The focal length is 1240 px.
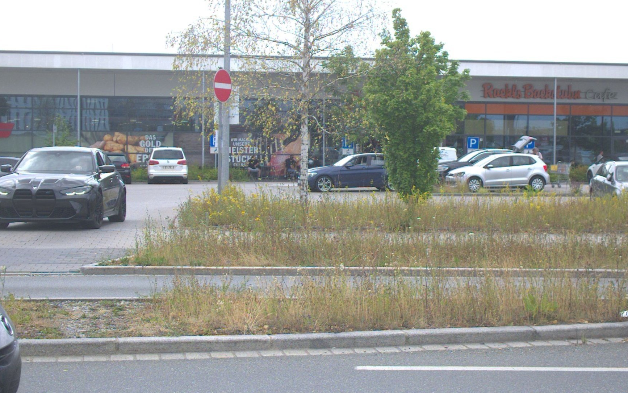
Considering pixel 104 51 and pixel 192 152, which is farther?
pixel 104 51

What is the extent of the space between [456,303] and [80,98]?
59550mm

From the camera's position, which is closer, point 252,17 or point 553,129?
point 252,17

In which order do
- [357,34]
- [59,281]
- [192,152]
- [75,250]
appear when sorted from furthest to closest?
[192,152]
[357,34]
[75,250]
[59,281]

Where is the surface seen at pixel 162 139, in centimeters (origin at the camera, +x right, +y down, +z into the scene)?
(-837, -315, 6849)

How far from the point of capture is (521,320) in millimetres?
9982

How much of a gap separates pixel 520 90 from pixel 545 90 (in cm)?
141

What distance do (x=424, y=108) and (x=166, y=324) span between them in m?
19.3

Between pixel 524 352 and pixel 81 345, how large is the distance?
3284 millimetres

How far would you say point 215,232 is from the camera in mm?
17358

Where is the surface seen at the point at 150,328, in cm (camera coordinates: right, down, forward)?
(-129, 103, 978)

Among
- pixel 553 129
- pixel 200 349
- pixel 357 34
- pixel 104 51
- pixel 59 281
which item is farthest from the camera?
pixel 553 129

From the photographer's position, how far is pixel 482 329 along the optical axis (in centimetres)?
977

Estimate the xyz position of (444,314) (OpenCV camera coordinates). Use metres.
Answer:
(1.04, 0.94, 9.91)

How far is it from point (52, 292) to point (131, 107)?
56.0 m

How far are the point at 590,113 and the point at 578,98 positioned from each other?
3.79ft

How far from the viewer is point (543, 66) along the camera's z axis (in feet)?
220

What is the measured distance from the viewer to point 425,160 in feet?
96.1

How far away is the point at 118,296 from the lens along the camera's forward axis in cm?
1273

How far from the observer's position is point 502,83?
7129cm

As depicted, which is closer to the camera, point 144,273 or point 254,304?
point 254,304

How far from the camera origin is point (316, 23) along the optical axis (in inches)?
940

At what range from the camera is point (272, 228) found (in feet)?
58.2
